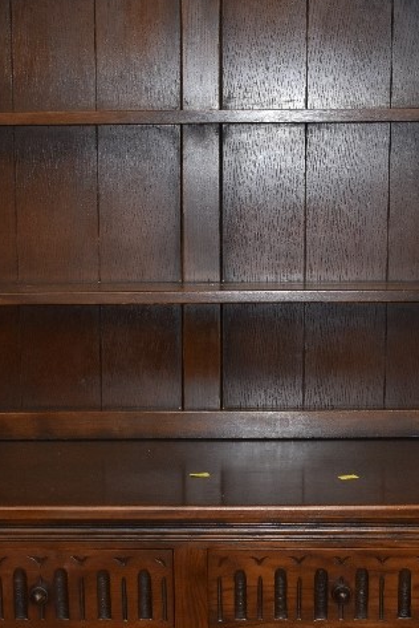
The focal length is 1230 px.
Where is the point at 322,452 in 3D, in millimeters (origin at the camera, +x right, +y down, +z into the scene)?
(212, 257, 2286)

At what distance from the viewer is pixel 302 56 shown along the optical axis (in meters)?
2.35

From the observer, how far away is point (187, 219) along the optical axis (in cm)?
236

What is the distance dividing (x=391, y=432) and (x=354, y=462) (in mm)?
192

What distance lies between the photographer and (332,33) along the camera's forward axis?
2.35 m

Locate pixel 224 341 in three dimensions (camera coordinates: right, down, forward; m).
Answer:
(0.03, 0.05, 2.41)

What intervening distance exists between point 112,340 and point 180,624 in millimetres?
644

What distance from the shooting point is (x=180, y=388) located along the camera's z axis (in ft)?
7.93

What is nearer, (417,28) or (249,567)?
(249,567)

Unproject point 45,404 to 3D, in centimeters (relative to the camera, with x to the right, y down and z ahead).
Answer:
(-32, 18, 243)

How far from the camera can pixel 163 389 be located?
2.42m

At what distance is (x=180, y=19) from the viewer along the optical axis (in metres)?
2.35

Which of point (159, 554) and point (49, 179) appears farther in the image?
point (49, 179)

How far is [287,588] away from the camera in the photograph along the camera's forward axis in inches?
78.1

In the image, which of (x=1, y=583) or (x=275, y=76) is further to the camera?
(x=275, y=76)

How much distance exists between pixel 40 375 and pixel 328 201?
0.65 m

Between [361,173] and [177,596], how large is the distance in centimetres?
89

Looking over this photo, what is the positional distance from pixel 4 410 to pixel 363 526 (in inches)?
32.1

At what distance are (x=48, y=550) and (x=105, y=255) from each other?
0.65 m

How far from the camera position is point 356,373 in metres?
2.41

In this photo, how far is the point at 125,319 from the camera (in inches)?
95.1
